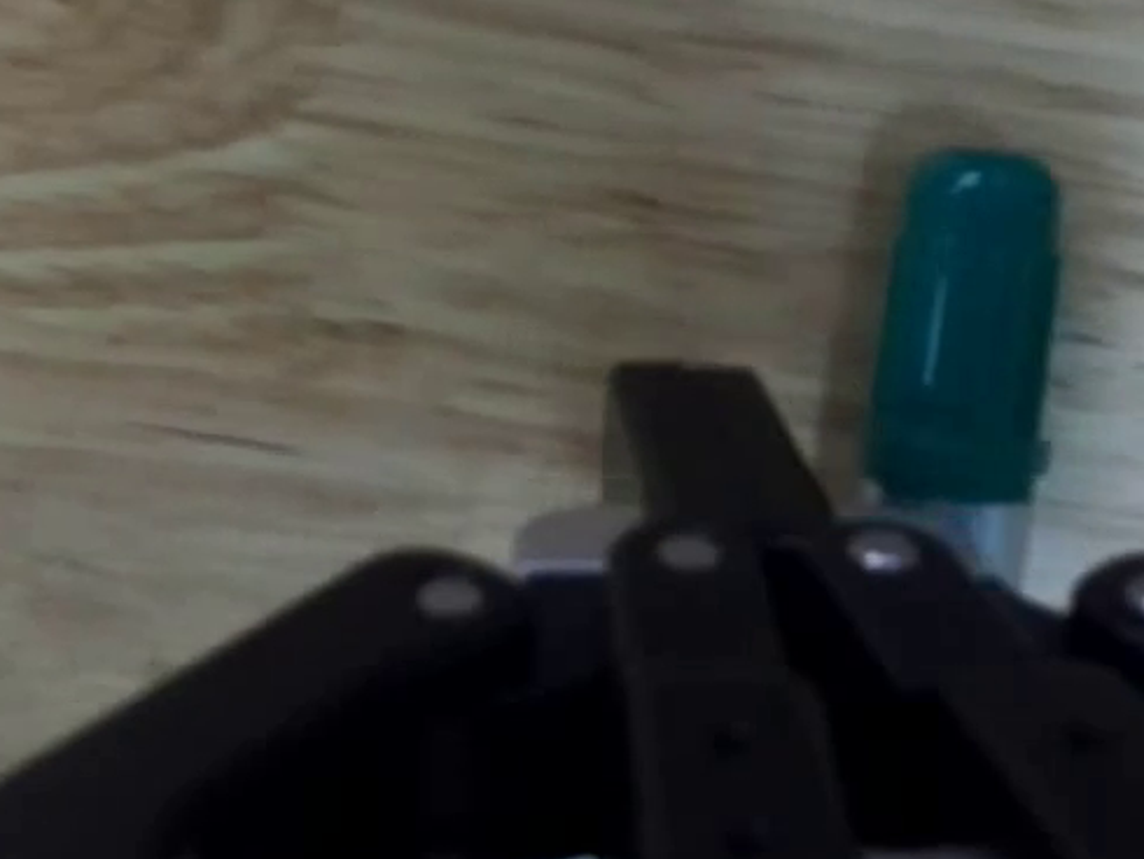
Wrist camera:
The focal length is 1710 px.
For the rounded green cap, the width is 16 millimetres.
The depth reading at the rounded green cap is 168 millimetres.
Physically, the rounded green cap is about 35 millimetres in length.
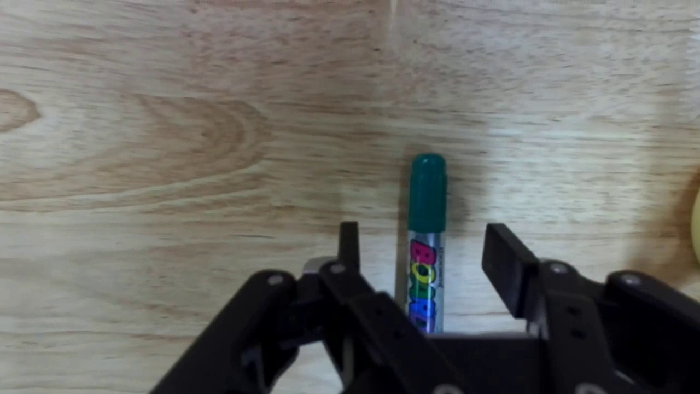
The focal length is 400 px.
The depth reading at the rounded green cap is 172 millimetres.
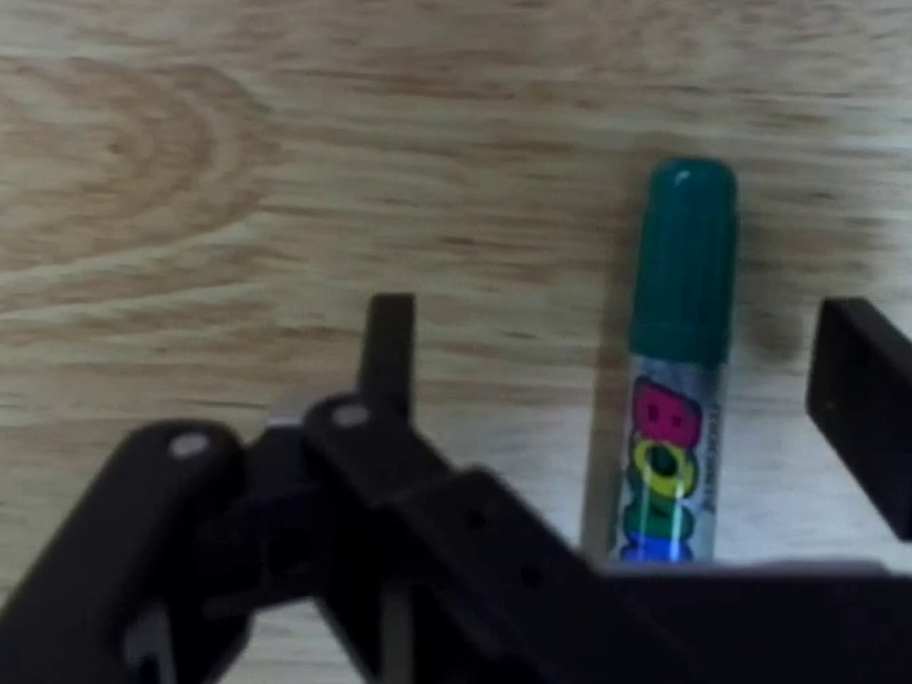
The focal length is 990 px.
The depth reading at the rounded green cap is 161 millimetres.
